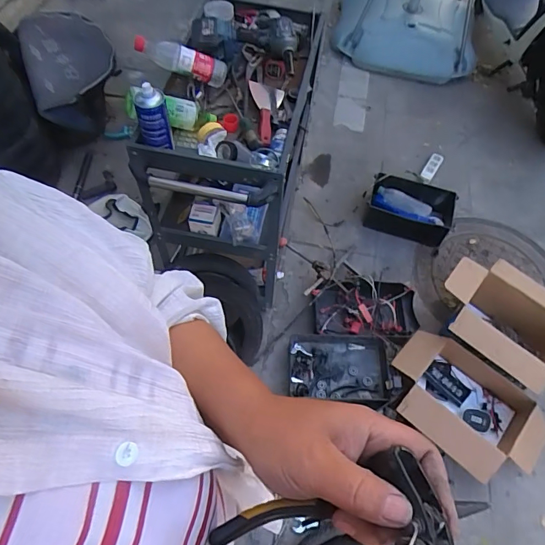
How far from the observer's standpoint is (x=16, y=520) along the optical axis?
195 mm

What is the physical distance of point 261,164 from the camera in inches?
36.97

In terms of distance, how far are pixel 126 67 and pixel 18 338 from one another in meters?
2.304

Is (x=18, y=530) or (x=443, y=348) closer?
(x=18, y=530)

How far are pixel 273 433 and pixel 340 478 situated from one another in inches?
1.90

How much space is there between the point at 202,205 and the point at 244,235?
0.142m

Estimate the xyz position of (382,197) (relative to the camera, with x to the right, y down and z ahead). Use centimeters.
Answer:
(45.5, -31.2, 180.5)

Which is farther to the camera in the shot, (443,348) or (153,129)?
(443,348)

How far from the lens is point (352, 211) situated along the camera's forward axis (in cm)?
181.8

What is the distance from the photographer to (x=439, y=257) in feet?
5.851

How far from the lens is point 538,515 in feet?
4.342

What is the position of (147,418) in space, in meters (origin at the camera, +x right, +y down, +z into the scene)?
(-0.070, 0.082, 0.245)

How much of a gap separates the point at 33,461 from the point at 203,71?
107.8cm

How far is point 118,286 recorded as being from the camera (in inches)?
11.13

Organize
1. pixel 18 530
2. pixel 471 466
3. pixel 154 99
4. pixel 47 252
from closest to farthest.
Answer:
pixel 18 530, pixel 47 252, pixel 154 99, pixel 471 466

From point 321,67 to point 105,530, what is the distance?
2.467 metres

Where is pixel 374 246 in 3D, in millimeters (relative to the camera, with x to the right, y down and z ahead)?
(418, -107, 1782)

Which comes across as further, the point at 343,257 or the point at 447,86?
the point at 447,86

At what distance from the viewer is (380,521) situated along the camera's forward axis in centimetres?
22.7

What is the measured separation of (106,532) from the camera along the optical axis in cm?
22.4

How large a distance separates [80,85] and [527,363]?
1.866 metres

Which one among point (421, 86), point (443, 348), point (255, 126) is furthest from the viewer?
point (421, 86)

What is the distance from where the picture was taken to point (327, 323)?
156.8 cm
